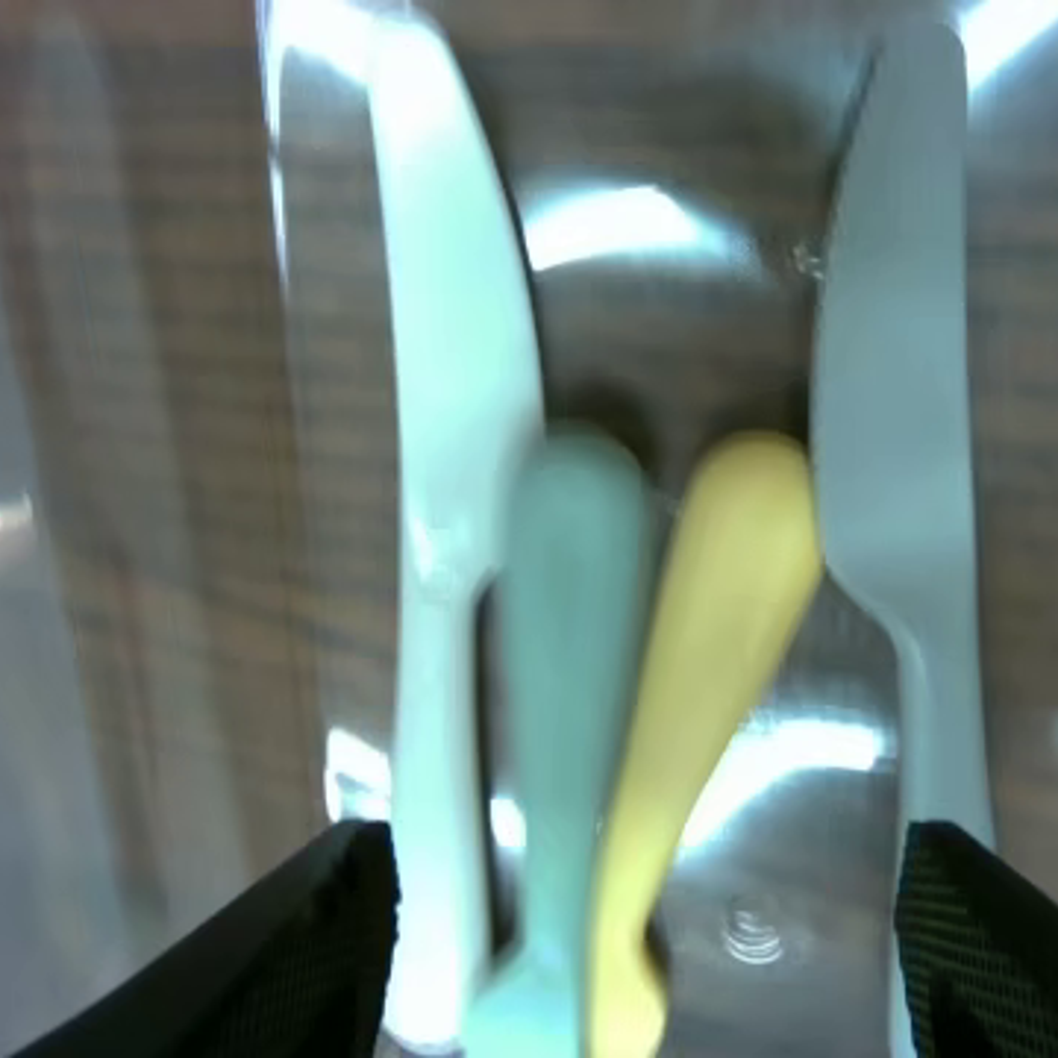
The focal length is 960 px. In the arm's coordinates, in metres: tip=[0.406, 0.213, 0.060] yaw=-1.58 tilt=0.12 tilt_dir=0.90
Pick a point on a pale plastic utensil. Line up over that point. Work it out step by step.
Pale plastic utensil: pixel (451, 245)
Where the gripper would land: (663, 633)
Offset right in the image ≈ -0.031 m
Offset up in the image ≈ 0.056 m
Image right, in the arm's axes = (cos(yaw), sin(yaw)) = (cos(-1.58), sin(-1.58)) = (-0.009, -1.000)
Image up, in the arm's axes = (-sin(yaw), cos(yaw)) = (1.000, -0.009)
Move = offset right × image right + offset up × image up = -0.031 × (-0.009, -1.000) + 0.056 × (1.000, -0.009) = (0.056, 0.030) m
New position = tip + move = (0.406, 0.213) + (0.056, 0.030) = (0.462, 0.243) m
Distance to move = √(0.056² + 0.030²) = 0.064 m
Lined up already (within 0.02 m)? 0.064 ≥ 0.02, so no
